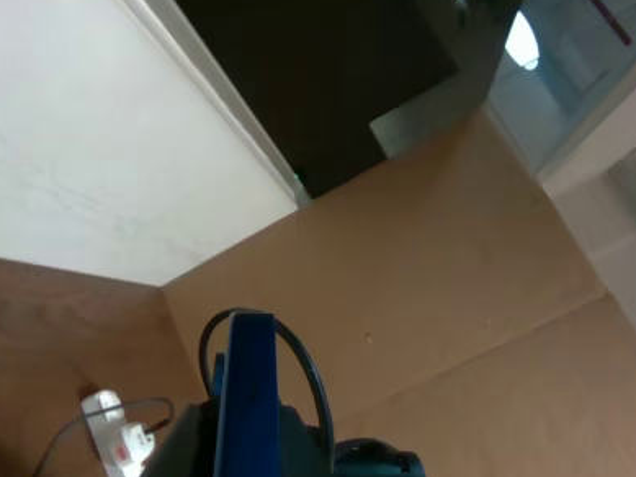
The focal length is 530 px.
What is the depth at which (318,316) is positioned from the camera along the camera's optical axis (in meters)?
1.056

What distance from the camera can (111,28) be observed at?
41.2cm

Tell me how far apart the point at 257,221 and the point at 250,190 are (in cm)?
16.8

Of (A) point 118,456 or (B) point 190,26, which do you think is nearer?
(B) point 190,26

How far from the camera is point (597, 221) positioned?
3.247 m

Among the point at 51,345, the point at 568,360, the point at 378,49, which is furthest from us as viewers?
the point at 568,360

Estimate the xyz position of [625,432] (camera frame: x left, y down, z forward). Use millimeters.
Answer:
(-492, 314, 924)

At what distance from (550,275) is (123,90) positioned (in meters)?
0.794

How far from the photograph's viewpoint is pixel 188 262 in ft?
3.560

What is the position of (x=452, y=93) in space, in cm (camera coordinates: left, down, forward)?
(-24.3, -26.7, 102.6)

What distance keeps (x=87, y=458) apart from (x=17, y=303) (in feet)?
0.732

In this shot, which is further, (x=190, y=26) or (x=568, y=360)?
(x=568, y=360)

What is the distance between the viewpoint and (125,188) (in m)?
0.665

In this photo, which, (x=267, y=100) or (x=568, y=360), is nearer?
(x=267, y=100)

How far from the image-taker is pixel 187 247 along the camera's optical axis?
0.993m

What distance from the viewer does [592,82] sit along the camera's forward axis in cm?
316.7

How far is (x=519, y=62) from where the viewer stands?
342.6cm

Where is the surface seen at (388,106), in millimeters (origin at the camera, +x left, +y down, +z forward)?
(-115, -222, 924)

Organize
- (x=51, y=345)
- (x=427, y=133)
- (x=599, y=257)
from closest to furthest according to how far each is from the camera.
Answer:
(x=51, y=345)
(x=427, y=133)
(x=599, y=257)

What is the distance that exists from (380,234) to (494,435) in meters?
0.407

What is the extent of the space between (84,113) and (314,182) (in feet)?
1.924

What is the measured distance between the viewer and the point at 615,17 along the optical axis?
2.976 meters

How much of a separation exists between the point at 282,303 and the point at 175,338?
24.5cm
